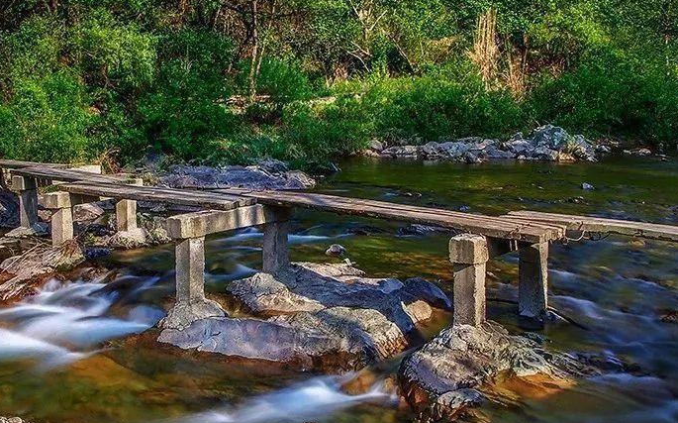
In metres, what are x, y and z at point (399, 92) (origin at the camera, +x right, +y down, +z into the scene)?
(1.68, -3.32, 21.56)

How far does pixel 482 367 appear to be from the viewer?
19.5 ft

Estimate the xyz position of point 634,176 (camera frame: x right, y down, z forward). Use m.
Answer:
(6.60, -0.77, 17.32)

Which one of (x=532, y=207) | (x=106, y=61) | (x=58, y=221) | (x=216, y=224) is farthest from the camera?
(x=106, y=61)

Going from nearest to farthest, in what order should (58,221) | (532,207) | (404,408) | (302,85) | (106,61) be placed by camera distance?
(404,408)
(58,221)
(532,207)
(106,61)
(302,85)

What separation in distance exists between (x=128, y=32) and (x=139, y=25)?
150 centimetres

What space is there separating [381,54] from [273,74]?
6.25 m

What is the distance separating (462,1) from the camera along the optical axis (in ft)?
92.3

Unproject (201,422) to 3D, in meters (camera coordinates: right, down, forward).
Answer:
(-1.01, 1.55, 5.57)

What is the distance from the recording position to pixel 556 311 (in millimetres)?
7891

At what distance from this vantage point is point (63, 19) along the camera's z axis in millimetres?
17248

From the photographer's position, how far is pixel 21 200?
11043mm

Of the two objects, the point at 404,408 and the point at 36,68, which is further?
the point at 36,68

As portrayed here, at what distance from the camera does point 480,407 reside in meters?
5.54

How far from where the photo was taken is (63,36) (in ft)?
53.0

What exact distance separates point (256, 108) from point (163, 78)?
3273 mm

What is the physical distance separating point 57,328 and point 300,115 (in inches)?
471

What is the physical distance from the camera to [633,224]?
22.1 ft

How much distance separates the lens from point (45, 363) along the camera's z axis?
6.62m

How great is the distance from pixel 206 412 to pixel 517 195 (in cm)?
999

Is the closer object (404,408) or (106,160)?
(404,408)

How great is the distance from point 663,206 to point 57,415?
1145 cm

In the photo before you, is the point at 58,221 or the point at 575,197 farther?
the point at 575,197
